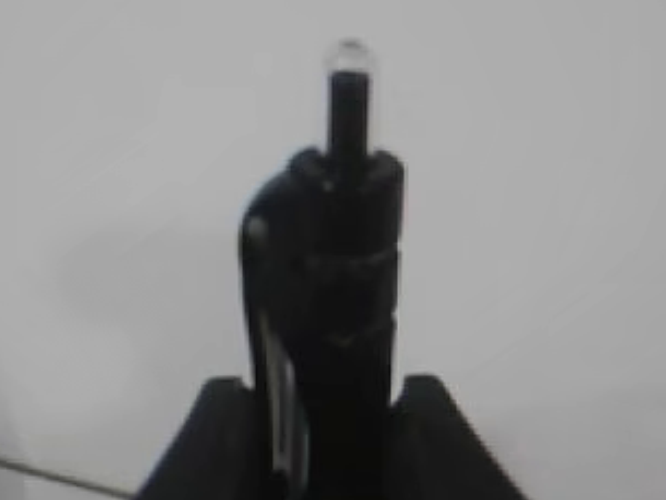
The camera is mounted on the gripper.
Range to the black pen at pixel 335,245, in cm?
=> approx. 10.6 centimeters
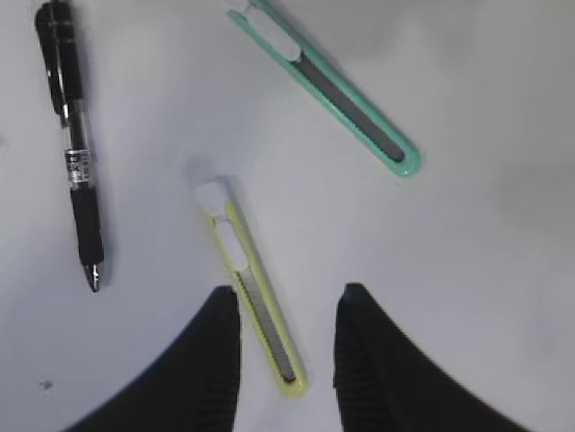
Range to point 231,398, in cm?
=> approx. 10.5 centimeters
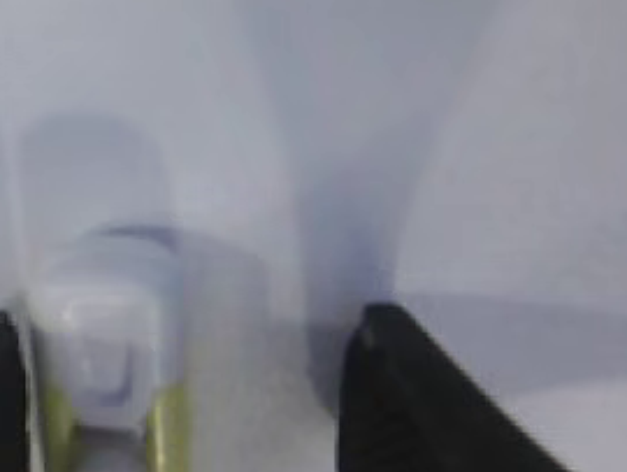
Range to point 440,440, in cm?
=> approx. 9.3 centimeters
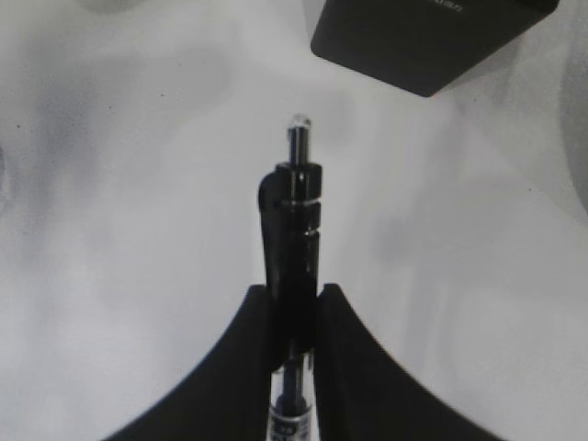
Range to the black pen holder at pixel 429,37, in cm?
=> approx. 19.2 centimeters
